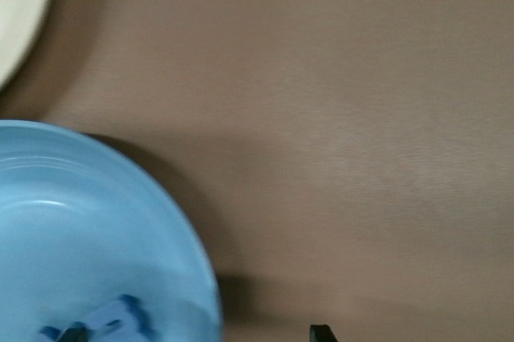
Input: The blue plate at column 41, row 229 within 23 centimeters of the fingers' ends?
Output: Yes
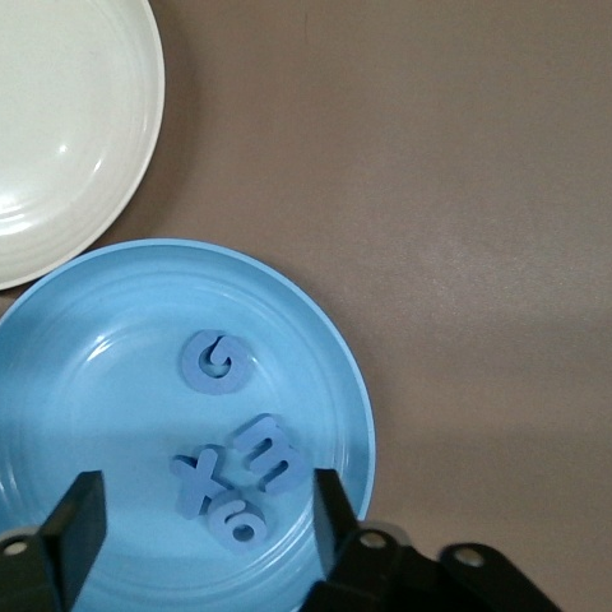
Input: The blue plate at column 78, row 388 within 29 centimeters of the fingers' ends?
Output: Yes
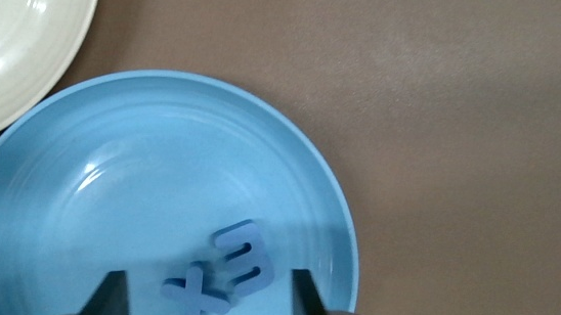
Input: The blue plate at column 123, row 172 within 6 centimeters of the fingers' ends?
Output: No
